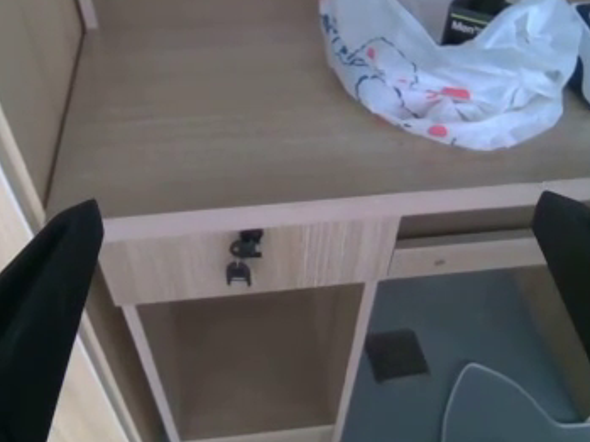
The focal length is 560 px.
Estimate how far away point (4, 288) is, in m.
0.10
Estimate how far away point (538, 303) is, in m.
1.17
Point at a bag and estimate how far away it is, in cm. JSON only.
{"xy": [472, 93], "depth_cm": 49.1}
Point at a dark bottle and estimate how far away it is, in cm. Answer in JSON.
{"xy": [475, 7], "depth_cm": 50.2}
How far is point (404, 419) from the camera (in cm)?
108.8
